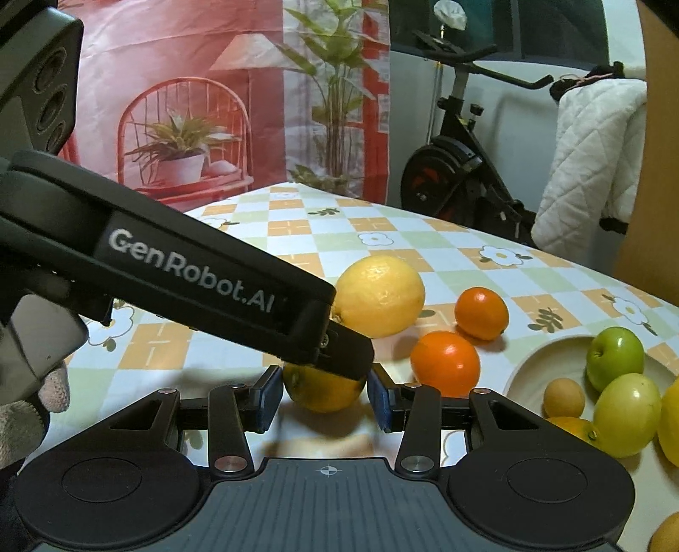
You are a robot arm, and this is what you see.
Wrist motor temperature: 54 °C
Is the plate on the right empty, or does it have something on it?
The plate has several pieces of fruit on it.

What is the distance between the camera and the pale oval dish at (531, 361) (cm)? Round it. Format: JSON
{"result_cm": 16}

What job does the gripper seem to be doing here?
Picking up or sorting fruit

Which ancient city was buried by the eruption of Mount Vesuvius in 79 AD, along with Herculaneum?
The city of Pompeii was buried by that eruption.

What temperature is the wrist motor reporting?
The wrist motor is reporting 54 °C.

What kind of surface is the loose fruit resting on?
It is resting on a table covered with a checkered, flower-patterned cloth.

